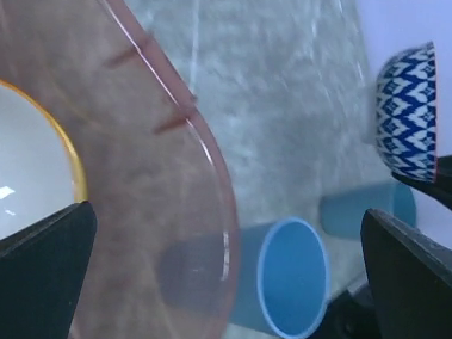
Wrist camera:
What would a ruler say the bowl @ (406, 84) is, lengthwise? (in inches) 3.9
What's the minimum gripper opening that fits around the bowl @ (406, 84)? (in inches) 1.9
